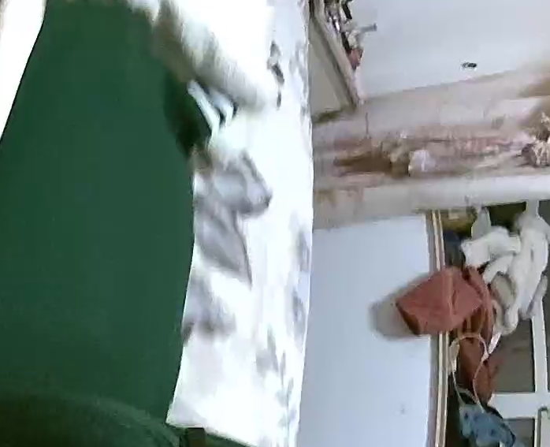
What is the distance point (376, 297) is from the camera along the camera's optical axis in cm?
169.8

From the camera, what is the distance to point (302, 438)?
1559mm

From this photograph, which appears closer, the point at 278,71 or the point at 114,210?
the point at 114,210

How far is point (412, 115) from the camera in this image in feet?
5.823

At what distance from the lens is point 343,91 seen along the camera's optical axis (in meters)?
1.756

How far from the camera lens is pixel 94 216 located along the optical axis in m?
0.300

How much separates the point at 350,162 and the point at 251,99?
1.306 m

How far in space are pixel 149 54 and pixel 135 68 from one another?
0.038 meters

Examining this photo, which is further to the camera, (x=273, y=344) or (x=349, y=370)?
(x=349, y=370)

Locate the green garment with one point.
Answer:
[56, 284]

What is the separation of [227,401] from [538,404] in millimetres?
1723

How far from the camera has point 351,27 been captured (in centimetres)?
176.9

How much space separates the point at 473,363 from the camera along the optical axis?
156.6 cm

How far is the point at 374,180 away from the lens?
5.631 ft

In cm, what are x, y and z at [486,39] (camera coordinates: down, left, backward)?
(-81.8, -94.8, -186.5)

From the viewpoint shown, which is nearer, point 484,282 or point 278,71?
point 278,71

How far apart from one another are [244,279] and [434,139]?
1.233 meters

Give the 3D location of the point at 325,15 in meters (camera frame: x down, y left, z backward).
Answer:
(-0.683, -0.195, -1.489)
